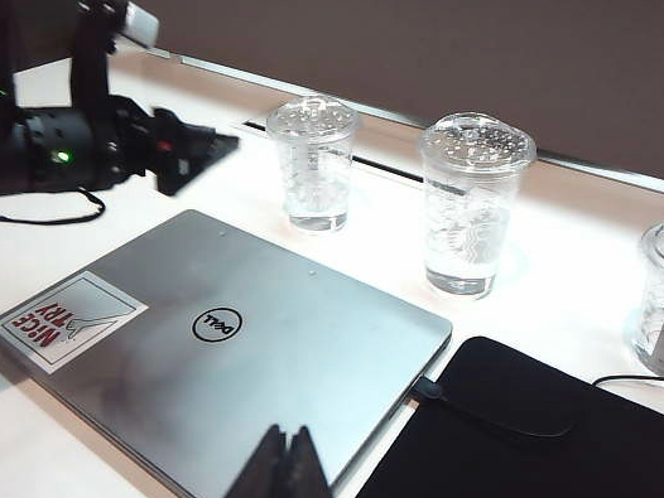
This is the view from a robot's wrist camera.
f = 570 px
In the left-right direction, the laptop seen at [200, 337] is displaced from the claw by 0.114 m to the left.
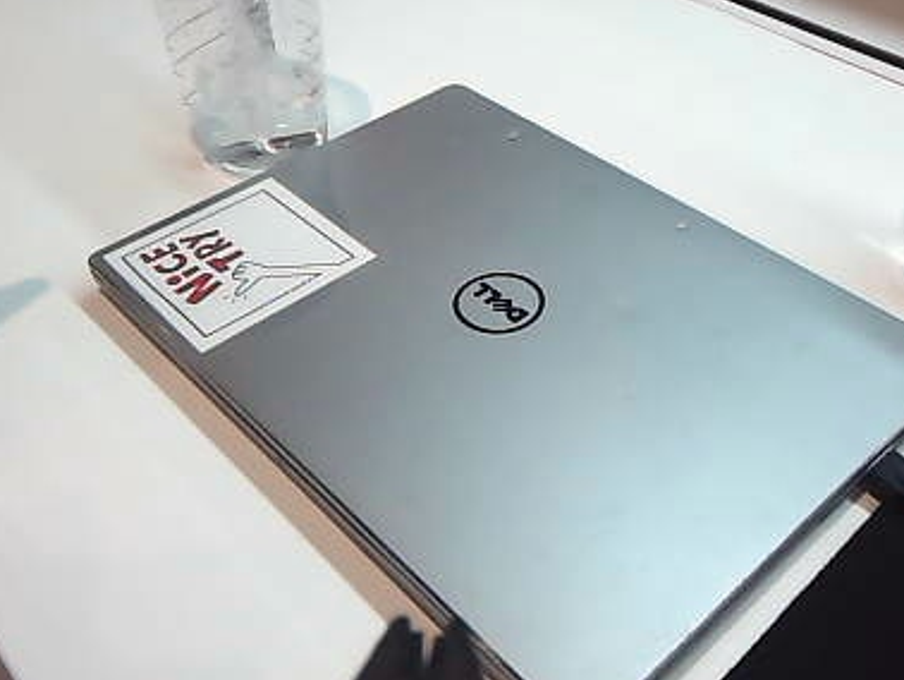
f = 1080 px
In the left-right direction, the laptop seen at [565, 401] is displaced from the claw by 0.015 m to the right.
